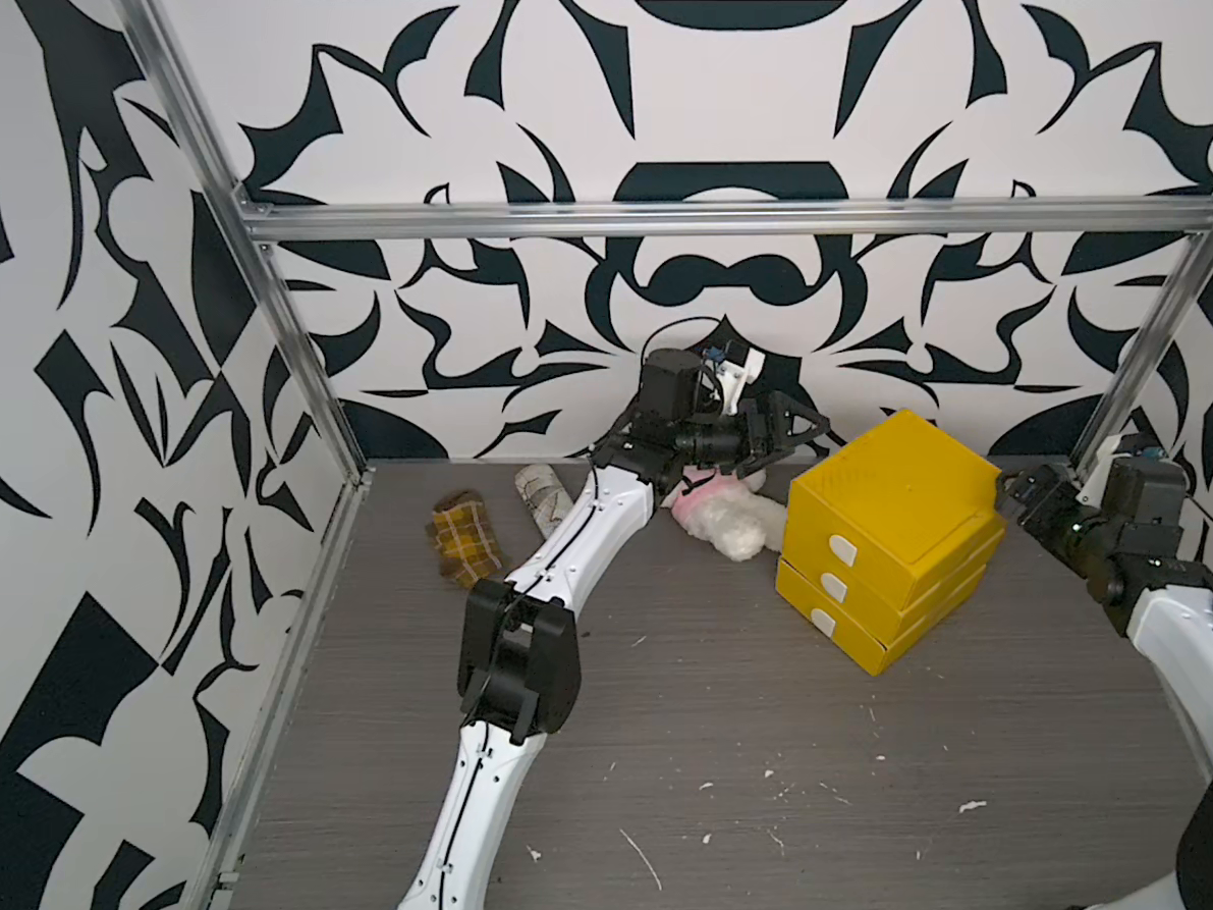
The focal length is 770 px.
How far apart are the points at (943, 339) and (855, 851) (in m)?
0.706
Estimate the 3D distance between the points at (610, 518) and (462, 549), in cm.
45.5
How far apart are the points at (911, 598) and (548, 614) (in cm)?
43.4
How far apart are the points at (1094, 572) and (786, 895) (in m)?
0.461
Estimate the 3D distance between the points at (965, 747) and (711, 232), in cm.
71.2
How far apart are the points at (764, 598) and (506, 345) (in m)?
0.514
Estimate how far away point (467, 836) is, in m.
0.658
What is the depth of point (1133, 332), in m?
1.096
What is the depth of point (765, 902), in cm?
82.4
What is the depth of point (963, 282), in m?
1.042
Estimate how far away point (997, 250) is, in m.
1.000
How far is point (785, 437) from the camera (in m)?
0.834
